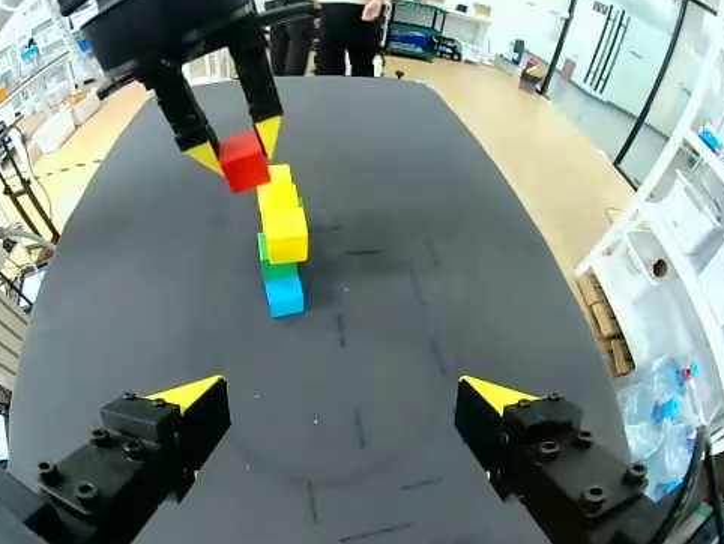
Operator: I need to know which is nearer the camera, the point at [299, 154] or the point at [521, 86].
Robot: the point at [299, 154]
Operator: I need to know which is nearer the camera, the point at [520, 217] or the point at [355, 230].
Robot: the point at [355, 230]
Operator: I need to know which is nearer the camera, the point at [295, 391] or the point at [359, 295].
Robot: the point at [295, 391]
Operator: Depth to the point at [350, 218], please.
Robot: 36.5 centimeters
Operator: How far do you reckon the point at [355, 230] is from the point at [350, 218]?
Robot: 1.9 centimeters
